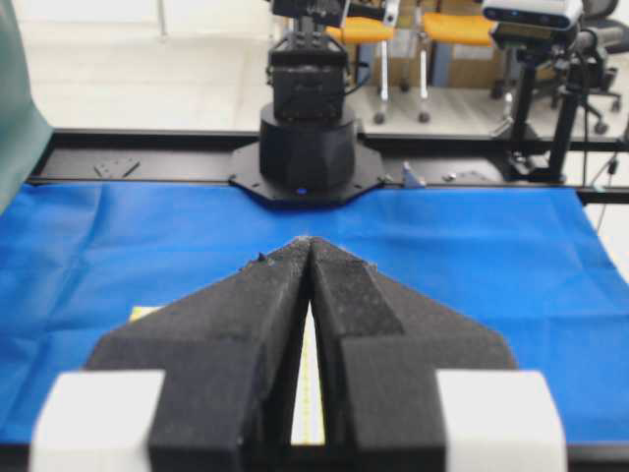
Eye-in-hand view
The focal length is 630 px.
### Is the gap between the camera and the point at 509,205 smaller than 110cm? Return a boolean.
true

### Is the gap between the camera and the point at 250,236 smaller than 200cm? Return a boolean.
true

### Is the gap between the camera and the point at 484,273 smaller than 100cm? Return a boolean.
true

### Is the gap between the camera and the point at 87,198 smaller than 50cm? Return a boolean.
false

### Is the gap between the camera and the point at 75,139 smaller than 50cm? Return a boolean.
false

### Is the gap between the camera and the point at 120,293 smaller than 100cm? Return a boolean.
true

### What's the length of the vector from the point at 449,339 to the point at 509,205? Give it in centimetres. Roughly is fine.
71

### Can you tell if the point at 449,339 is more than 5cm away from the camera? Return a boolean.
true

